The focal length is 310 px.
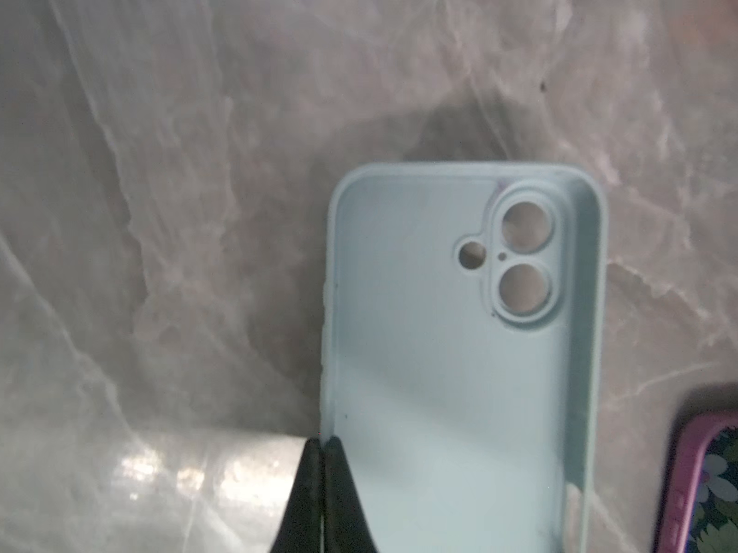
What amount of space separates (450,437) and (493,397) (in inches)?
0.77

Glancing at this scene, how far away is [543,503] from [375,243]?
0.365 ft

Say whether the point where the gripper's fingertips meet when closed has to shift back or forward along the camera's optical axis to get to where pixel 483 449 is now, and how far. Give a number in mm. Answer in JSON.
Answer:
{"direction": "forward", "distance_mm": 21}

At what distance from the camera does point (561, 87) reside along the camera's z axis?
115mm

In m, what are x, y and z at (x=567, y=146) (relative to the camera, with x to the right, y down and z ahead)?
(0.068, -0.042, 0.119)

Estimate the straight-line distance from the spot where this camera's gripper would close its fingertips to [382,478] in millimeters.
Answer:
25

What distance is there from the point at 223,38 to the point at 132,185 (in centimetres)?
4.6

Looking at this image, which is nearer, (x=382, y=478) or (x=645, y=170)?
(x=382, y=478)

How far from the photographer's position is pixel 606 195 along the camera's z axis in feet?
0.414

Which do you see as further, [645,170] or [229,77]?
[645,170]

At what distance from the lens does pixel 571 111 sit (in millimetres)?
118

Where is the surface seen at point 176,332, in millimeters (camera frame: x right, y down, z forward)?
(-58, 16, 85)

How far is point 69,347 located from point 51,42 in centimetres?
7.7

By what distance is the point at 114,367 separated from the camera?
0.266ft

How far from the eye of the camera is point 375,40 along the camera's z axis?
95 mm

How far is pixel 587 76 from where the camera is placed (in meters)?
0.118

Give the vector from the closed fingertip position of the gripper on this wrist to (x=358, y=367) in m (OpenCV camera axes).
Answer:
(0.010, -0.025, 0.006)

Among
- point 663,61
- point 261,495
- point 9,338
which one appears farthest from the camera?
point 663,61

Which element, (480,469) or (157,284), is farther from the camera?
(480,469)

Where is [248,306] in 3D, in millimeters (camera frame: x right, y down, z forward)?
(-38, 9, 91)

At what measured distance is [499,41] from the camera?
107mm

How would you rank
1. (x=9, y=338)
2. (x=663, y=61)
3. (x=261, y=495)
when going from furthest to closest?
1. (x=663, y=61)
2. (x=261, y=495)
3. (x=9, y=338)

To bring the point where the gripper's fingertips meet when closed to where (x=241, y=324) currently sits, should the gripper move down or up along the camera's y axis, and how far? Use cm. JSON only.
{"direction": "up", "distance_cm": 3.8}

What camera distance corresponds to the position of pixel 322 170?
0.094 m

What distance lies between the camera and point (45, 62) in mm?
69

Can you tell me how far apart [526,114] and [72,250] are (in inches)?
5.76

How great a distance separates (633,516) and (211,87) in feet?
0.743
